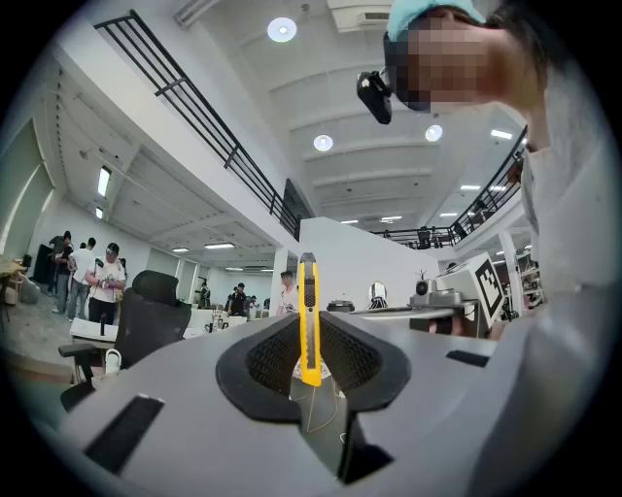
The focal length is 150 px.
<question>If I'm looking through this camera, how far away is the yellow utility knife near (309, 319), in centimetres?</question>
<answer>10.6</answer>
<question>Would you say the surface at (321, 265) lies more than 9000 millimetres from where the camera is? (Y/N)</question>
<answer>N</answer>
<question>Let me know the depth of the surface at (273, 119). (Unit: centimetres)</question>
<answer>336.9</answer>
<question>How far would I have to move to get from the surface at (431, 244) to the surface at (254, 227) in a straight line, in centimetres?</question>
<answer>653.6</answer>
